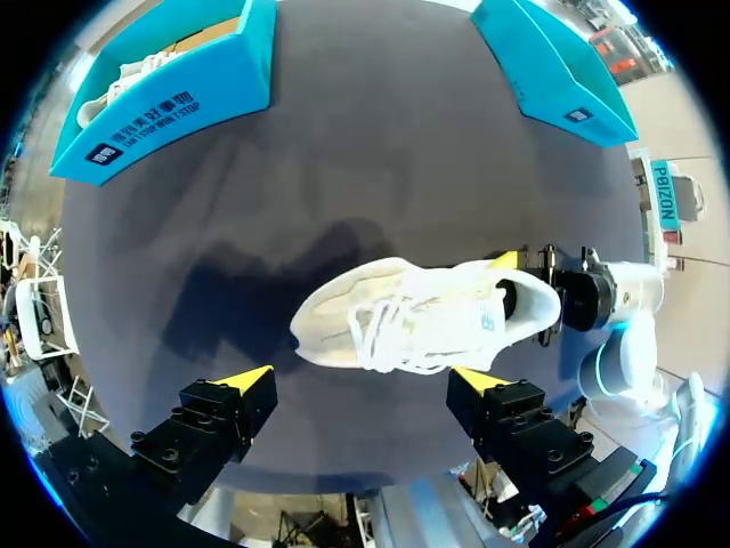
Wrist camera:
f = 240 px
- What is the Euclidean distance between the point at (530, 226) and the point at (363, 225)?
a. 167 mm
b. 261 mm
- b
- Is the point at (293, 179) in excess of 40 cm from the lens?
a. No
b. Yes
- a
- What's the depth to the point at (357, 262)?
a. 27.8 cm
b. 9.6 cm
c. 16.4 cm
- a
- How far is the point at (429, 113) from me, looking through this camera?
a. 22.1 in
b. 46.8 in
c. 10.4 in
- c
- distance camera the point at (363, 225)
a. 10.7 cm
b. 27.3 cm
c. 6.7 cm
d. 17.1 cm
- b
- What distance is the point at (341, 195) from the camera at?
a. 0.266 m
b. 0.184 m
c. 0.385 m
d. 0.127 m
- a
